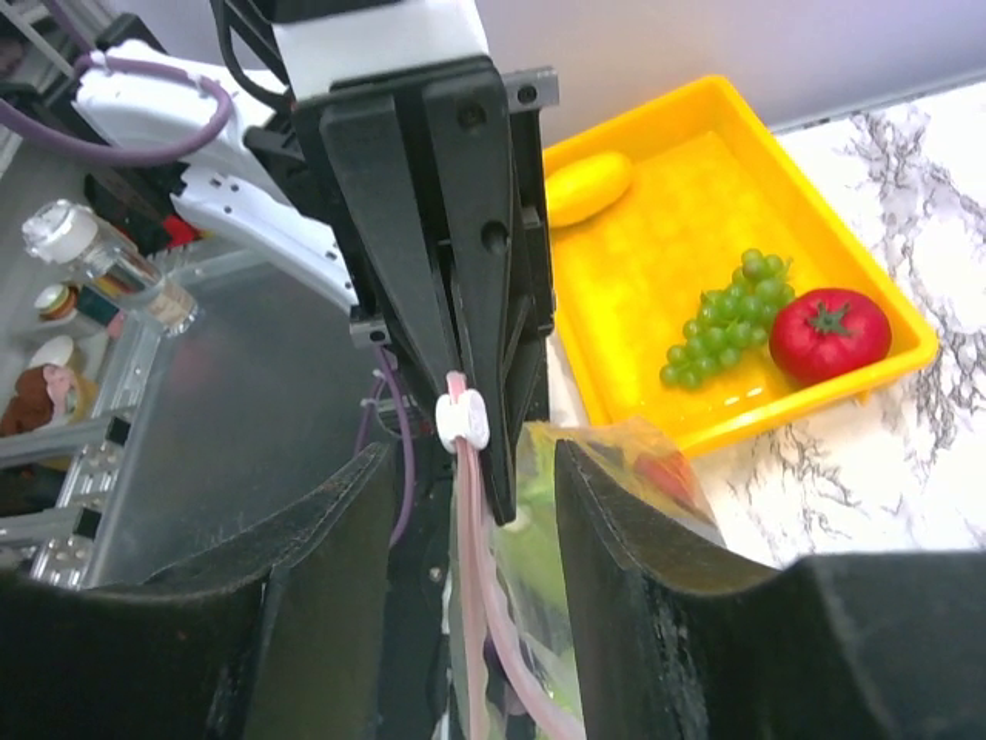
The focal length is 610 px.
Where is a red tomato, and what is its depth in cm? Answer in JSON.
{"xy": [834, 332], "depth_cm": 43.6}
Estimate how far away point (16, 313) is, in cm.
212.0
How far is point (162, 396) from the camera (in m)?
0.76
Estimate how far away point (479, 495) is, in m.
0.17
